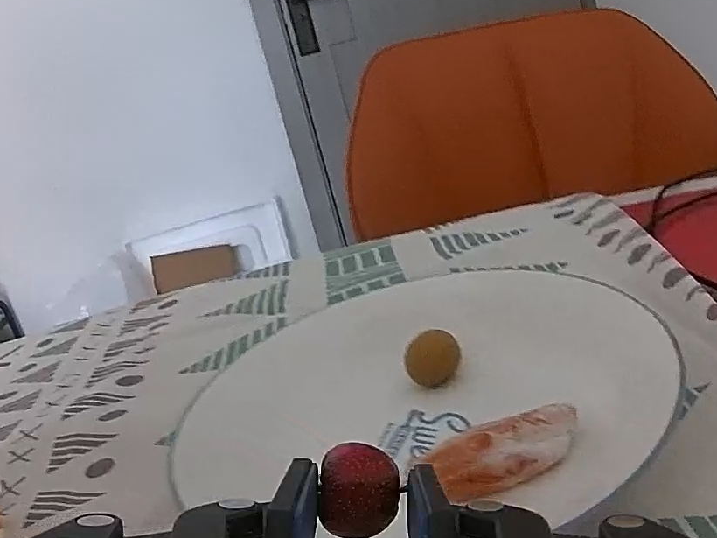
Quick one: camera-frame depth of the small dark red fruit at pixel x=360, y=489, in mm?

126 mm

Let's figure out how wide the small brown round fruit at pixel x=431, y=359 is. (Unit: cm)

2.9 cm

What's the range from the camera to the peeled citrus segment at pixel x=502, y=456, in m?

0.227 m

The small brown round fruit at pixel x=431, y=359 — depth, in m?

0.305 m

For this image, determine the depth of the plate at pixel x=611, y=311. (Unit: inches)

10.8 in

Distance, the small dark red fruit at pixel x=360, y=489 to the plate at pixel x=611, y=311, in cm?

18.7 cm

